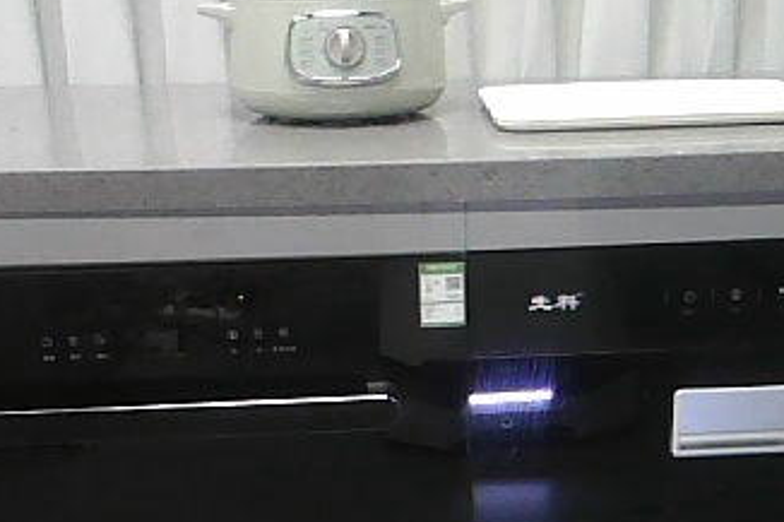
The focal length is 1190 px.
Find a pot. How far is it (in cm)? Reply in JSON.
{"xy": [318, 51], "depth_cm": 123.8}
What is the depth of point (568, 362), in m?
1.196
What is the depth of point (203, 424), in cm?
116.3
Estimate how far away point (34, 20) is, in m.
1.654
